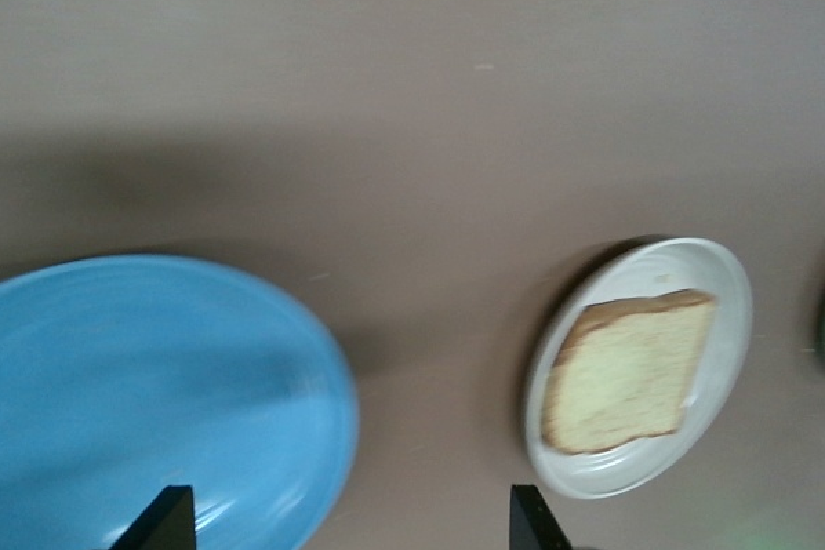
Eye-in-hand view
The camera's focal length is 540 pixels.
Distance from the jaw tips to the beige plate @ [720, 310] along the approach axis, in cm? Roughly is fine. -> 24
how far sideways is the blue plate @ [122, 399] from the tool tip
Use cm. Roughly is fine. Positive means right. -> -11
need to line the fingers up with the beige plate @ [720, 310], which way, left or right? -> right
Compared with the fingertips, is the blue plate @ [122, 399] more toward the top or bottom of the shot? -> Top.
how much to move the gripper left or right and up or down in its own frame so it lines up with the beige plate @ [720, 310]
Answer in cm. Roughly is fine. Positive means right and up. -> 26, 3
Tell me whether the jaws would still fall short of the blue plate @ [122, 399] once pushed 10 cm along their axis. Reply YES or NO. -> NO.
